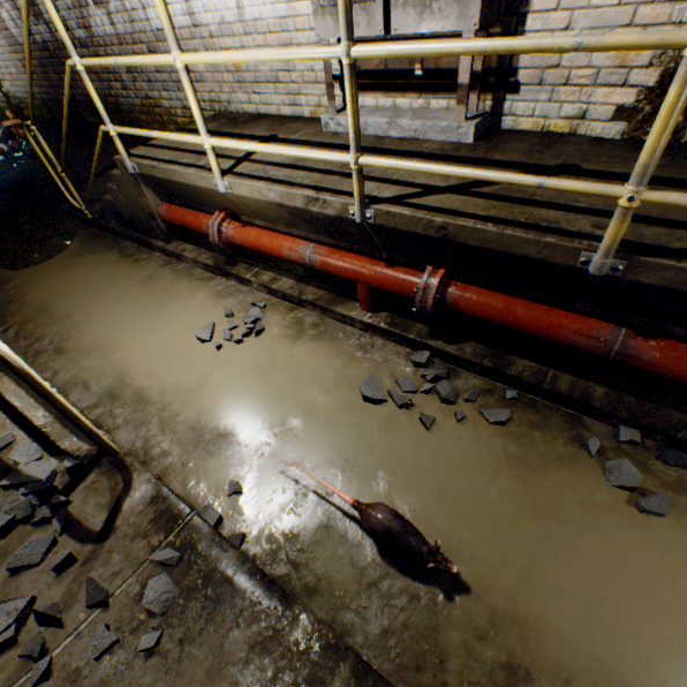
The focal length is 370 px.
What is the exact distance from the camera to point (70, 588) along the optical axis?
64.4 inches

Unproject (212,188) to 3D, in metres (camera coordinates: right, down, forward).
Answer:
(-1.04, -1.23, 2.91)

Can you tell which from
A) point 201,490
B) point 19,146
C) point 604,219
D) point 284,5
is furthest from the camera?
point 19,146

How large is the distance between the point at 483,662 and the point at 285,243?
2710 mm

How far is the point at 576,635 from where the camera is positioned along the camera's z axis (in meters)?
1.51

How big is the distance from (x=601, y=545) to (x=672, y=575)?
0.86 ft

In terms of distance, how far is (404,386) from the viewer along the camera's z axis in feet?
7.94

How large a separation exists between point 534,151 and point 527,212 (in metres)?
0.83

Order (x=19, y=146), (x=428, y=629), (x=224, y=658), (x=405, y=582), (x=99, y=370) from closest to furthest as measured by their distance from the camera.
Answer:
(x=224, y=658) < (x=428, y=629) < (x=405, y=582) < (x=99, y=370) < (x=19, y=146)

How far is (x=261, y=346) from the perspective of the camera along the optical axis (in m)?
2.88

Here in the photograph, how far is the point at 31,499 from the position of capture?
1.92 meters

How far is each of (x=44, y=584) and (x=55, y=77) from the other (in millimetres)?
7302

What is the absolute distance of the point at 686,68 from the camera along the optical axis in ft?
3.80

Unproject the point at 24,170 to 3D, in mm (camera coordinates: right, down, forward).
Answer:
(-5640, -3062, 6390)

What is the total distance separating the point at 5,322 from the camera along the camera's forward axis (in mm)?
3488

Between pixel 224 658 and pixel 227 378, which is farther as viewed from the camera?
pixel 227 378

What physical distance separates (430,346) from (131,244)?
12.4 ft

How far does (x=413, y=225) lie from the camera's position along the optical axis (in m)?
2.09

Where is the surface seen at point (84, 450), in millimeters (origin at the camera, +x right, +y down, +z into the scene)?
(-1573, 648, 2184)

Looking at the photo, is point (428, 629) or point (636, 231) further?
point (636, 231)

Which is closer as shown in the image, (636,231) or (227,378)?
(636,231)

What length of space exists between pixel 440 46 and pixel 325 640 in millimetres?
2396

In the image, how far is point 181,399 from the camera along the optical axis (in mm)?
2583
